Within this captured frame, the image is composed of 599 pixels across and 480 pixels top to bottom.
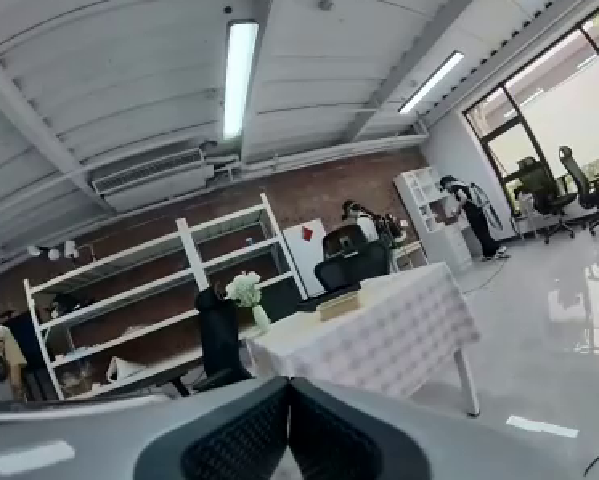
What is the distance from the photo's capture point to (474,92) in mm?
3396

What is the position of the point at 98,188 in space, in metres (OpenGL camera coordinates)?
(-2.170, 0.597, -2.162)

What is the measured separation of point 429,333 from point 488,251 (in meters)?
3.421

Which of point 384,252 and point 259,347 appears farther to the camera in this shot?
point 384,252

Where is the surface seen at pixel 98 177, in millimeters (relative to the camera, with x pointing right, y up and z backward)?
(-2249, 747, -2231)

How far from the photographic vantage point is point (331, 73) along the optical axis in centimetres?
247.8

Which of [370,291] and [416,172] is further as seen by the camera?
[416,172]

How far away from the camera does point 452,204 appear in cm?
430.3

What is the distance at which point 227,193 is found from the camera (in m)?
3.364

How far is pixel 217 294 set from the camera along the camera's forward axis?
4.921 feet

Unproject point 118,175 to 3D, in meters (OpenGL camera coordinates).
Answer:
(-1.935, 0.721, -2.206)

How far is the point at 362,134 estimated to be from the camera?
4128 millimetres

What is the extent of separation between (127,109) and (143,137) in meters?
0.449

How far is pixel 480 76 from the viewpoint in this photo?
9.962 ft

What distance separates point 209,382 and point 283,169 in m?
3.052

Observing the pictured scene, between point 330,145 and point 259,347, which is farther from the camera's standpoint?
point 330,145

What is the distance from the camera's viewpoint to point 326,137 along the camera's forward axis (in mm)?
3918

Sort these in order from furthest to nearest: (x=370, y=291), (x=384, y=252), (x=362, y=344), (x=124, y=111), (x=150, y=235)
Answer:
(x=150, y=235)
(x=124, y=111)
(x=384, y=252)
(x=370, y=291)
(x=362, y=344)

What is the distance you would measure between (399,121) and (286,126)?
2411mm

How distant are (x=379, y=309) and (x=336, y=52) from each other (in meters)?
2.596

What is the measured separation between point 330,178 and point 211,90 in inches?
91.27

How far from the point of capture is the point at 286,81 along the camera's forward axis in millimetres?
2367

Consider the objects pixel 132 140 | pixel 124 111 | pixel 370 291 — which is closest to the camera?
pixel 370 291
